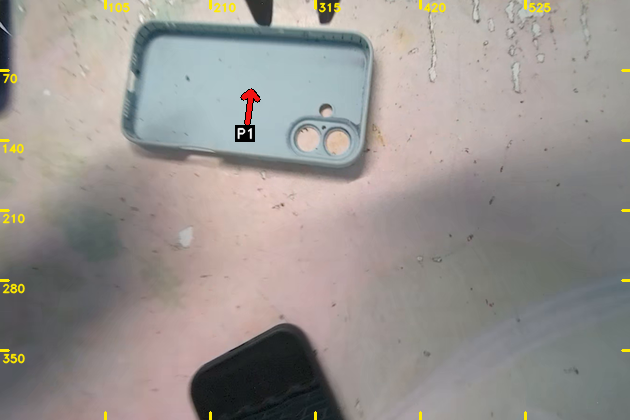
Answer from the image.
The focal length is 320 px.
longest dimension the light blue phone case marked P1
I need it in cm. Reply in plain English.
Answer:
About 15.5 cm.
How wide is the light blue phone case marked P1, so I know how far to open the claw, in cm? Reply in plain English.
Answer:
Maybe 7.7 cm.
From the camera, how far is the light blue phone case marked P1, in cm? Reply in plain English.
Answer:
The light blue phone case marked P1 sits about 19.7 cm away.
